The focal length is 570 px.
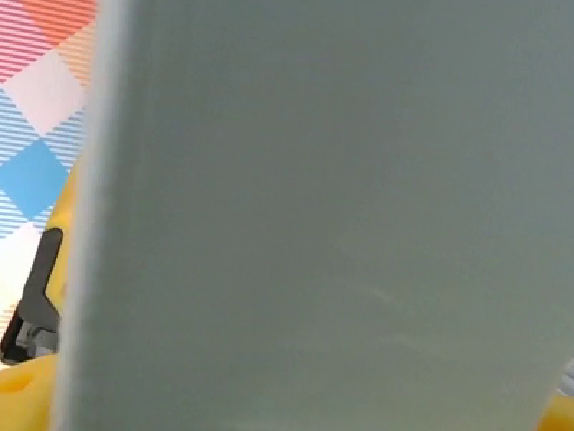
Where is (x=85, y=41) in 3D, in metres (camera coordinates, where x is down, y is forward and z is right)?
(-0.234, 0.720, -0.270)

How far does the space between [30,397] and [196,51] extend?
53 millimetres

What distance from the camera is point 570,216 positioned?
5.5cm

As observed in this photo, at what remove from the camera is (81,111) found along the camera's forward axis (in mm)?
745

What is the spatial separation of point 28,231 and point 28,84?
8.11 inches

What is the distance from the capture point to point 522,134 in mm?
52

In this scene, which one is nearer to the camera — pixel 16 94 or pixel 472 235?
pixel 472 235

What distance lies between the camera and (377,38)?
49mm

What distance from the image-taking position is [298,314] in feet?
0.182

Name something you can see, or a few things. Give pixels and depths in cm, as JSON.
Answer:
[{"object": "panel", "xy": [373, 137], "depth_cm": 5.1}]

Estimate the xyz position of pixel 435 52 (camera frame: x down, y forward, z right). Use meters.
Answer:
(-0.014, 0.050, 0.013)

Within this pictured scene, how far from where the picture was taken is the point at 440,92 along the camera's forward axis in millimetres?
51

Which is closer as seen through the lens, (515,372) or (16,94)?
(515,372)

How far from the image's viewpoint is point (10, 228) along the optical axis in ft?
2.479

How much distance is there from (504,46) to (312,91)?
0.055 ft

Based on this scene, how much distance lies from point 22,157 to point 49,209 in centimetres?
8.3

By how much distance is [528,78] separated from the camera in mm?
51
